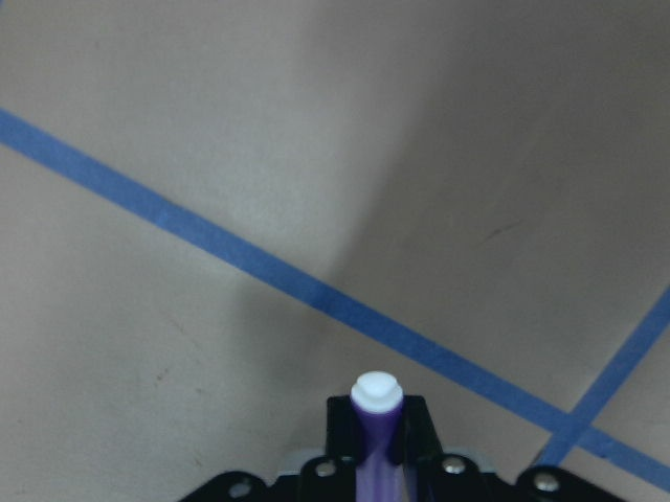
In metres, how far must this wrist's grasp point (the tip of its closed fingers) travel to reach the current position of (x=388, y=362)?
0.026

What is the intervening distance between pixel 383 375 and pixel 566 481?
0.194 ft

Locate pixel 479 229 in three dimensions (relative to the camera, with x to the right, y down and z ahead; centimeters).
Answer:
(4.8, -0.8, 16.5)

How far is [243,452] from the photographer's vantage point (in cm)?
18.8

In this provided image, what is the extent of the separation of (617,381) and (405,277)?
9.2 cm

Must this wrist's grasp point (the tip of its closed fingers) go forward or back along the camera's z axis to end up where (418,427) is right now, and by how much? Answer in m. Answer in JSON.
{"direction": "back", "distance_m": 0.025}

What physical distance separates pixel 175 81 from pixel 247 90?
2.2 centimetres

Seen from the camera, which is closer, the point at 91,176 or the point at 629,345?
the point at 91,176

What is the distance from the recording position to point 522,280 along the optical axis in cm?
17.1

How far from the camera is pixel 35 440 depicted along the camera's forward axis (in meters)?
0.184

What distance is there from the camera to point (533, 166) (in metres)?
0.159

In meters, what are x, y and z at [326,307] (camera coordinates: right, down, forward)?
(-0.004, 0.019, 0.172)

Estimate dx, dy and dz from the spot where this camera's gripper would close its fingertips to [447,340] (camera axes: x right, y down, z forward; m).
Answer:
(0.027, -0.026, 0.016)

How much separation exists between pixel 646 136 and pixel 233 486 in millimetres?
160

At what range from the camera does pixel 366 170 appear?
0.158 m

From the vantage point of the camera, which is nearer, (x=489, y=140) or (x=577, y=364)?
(x=489, y=140)

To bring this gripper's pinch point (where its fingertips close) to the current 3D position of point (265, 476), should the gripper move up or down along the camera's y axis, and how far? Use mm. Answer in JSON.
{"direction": "down", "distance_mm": 31}

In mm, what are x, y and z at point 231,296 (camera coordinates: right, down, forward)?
(-37, 15, 170)

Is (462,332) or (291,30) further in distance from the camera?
(462,332)

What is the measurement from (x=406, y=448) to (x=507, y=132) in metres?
0.104

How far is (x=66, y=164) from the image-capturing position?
15.6 cm

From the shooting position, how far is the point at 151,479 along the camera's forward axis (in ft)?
0.624

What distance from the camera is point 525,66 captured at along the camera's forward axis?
15.0cm

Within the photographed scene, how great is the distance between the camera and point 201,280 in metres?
0.168

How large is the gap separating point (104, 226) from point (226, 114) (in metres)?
0.056
